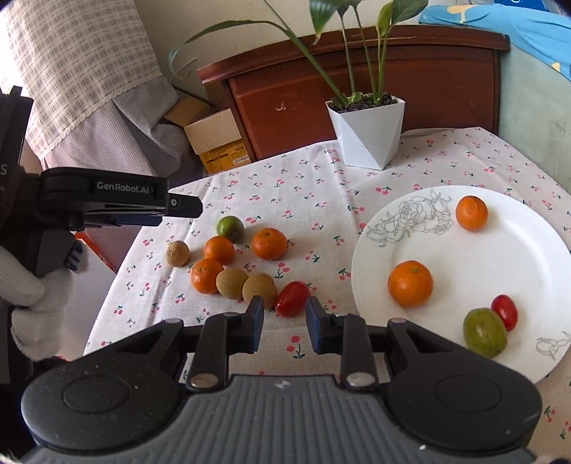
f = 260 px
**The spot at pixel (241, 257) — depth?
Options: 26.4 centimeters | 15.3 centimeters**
26.4 centimeters

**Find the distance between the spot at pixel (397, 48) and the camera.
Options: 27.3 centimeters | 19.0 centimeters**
27.3 centimeters

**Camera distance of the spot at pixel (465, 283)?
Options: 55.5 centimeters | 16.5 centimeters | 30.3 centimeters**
16.5 centimeters

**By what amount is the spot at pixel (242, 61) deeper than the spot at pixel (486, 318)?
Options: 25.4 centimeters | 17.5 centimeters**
17.5 centimeters

